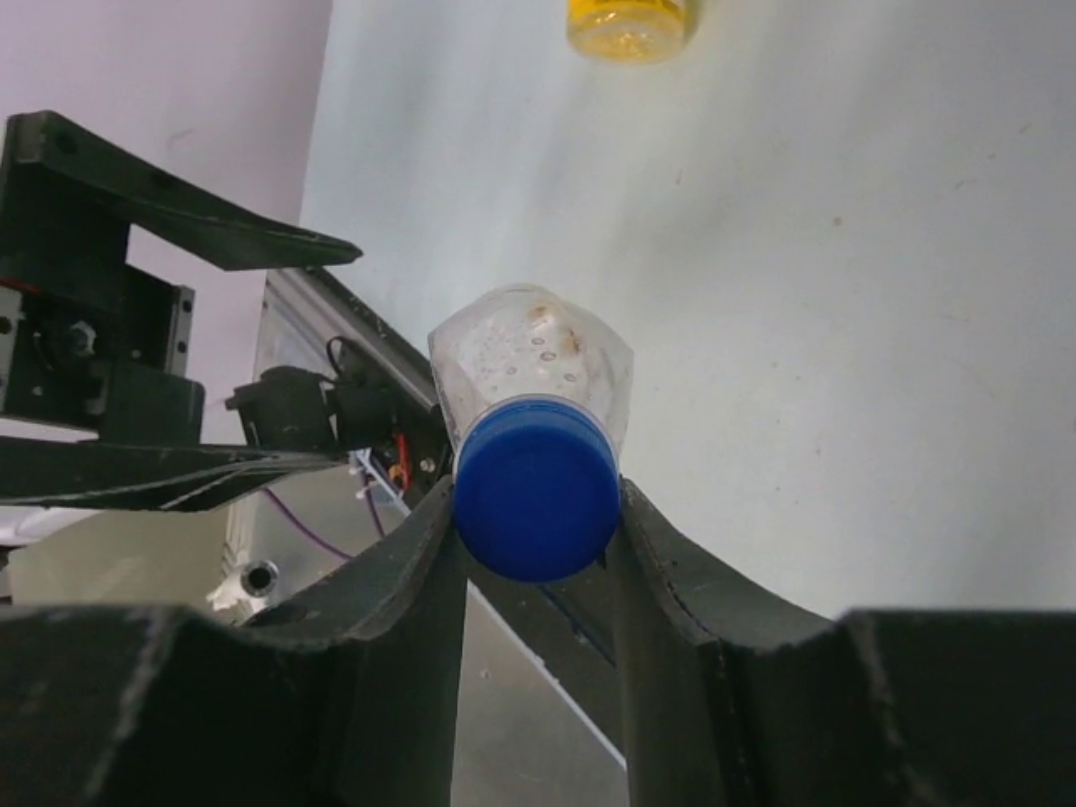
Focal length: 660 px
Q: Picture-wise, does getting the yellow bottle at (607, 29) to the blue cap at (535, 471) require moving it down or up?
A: Down.
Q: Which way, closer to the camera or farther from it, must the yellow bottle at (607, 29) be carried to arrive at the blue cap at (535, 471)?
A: Closer.
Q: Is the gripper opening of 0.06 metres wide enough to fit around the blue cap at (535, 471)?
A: Yes.
